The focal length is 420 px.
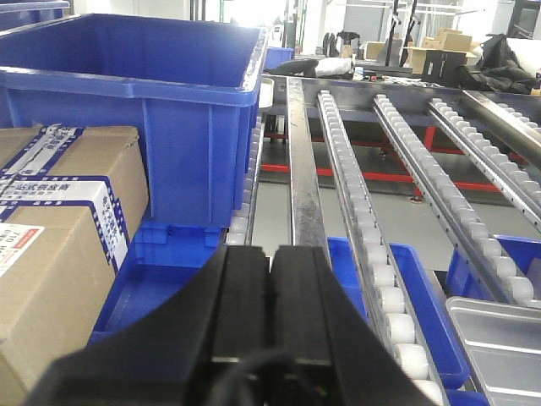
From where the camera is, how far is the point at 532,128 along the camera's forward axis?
89.4 centimetres

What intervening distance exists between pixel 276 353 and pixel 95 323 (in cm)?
30.6

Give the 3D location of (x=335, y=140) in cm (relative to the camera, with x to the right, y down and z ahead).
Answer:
(14.2, -8.3, 79.5)

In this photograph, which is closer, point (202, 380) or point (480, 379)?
point (202, 380)

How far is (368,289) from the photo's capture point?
421 mm

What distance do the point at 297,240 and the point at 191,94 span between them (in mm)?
237

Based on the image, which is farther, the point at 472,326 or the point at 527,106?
the point at 527,106

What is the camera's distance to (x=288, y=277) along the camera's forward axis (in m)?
0.099

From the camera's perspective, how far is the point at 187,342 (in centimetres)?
6.8

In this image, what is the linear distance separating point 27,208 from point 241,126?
211 mm

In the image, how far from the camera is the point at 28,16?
0.946 metres

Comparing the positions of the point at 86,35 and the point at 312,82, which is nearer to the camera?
the point at 86,35

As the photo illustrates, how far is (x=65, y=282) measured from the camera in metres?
0.251

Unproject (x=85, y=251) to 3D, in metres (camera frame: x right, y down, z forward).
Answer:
(-0.117, 0.045, 0.280)

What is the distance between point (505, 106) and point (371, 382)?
124.6cm

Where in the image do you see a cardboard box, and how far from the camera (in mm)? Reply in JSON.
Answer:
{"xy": [59, 238], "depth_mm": 253}

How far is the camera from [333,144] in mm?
787

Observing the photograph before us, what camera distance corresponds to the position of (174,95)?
37.8 centimetres
